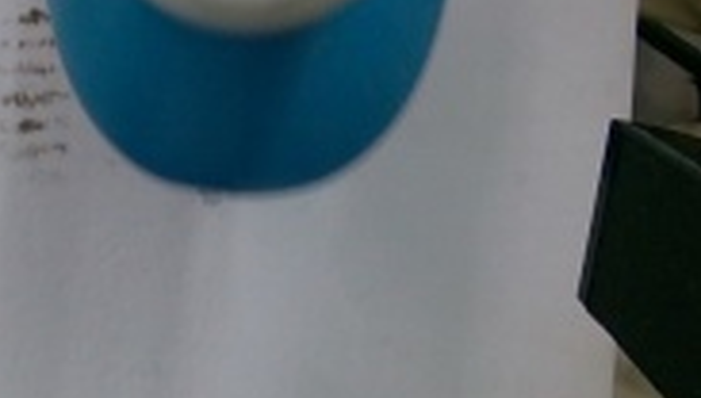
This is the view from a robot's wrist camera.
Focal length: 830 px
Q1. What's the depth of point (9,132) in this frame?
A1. 325mm

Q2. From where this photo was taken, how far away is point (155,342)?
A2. 338mm

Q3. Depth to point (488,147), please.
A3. 345mm

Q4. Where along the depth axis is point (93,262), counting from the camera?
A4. 333mm

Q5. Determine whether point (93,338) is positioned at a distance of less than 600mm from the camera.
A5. yes

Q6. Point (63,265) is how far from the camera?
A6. 331mm

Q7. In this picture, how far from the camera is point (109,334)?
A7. 336mm

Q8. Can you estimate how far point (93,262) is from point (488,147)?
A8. 165mm

